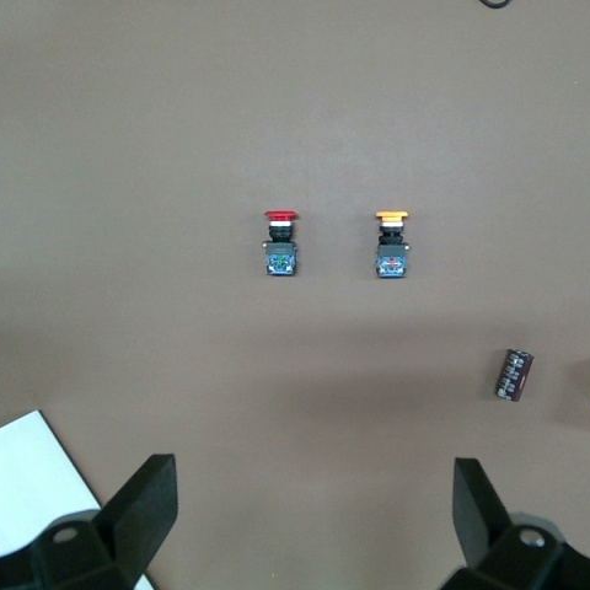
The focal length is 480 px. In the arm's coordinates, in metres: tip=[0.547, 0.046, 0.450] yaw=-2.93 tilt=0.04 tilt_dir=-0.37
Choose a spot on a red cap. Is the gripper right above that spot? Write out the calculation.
Red cap: at (275, 215)
Spot straight below the gripper: (351, 310)
Offset right in the image ≈ -0.089 m
Offset up in the image ≈ 0.120 m
Image right, in the arm's axes = (cos(yaw), sin(yaw)) = (cos(-2.93), sin(-2.93)) = (-0.978, -0.210)
Image up, in the arm's axes = (-sin(yaw), cos(yaw)) = (0.210, -0.978)
Move = offset right · image right + offset up · image up = -0.089 · (-0.978, -0.210) + 0.120 · (0.210, -0.978) = (0.112, -0.099) m
Goal = tip + move = (0.547, 0.046) + (0.112, -0.099) = (0.659, -0.053) m
Length of the move = √(0.112² + (-0.099)²) = 0.149 m
Lined up (within 0.02 m)? 0.149 ≥ 0.02, so no
